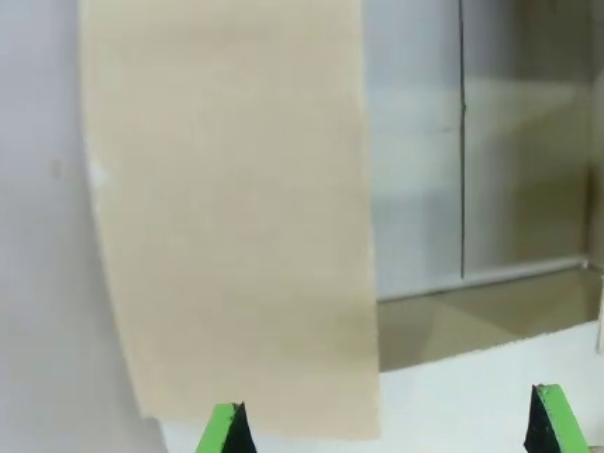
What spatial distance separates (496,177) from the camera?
35.7cm

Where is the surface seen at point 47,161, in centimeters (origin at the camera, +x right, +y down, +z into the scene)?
(-16.6, -4.5, 30.3)

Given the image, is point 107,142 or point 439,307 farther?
point 439,307

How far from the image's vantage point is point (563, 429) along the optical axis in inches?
4.12

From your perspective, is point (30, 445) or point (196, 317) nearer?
point (196, 317)

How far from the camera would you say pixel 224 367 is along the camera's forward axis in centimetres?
21.2

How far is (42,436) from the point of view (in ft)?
1.122

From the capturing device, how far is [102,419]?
348 millimetres

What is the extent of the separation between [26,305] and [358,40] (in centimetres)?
28.5

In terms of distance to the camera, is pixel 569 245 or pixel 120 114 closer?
pixel 120 114

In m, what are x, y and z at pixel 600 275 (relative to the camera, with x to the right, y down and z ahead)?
(0.243, 0.036, 0.366)

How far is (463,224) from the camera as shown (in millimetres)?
360

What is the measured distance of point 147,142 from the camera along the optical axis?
200mm

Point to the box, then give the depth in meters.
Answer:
(461, 148), 0.349 meters

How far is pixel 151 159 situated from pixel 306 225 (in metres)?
0.070

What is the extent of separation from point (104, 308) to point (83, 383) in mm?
63

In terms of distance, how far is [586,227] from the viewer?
383mm
